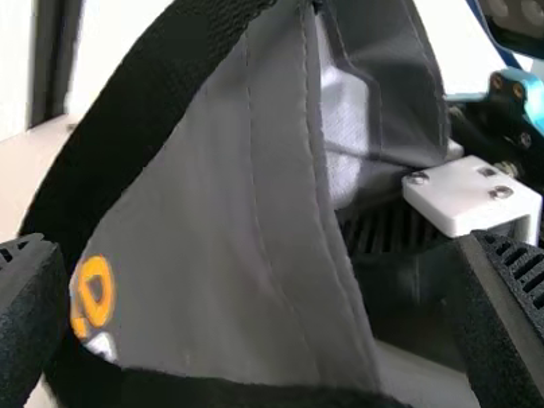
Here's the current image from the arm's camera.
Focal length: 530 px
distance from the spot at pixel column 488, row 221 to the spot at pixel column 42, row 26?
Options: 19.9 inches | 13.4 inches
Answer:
13.4 inches
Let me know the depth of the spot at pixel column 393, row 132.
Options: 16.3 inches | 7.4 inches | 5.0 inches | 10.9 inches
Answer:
7.4 inches
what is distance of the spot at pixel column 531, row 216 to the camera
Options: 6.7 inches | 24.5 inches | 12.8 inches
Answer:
6.7 inches
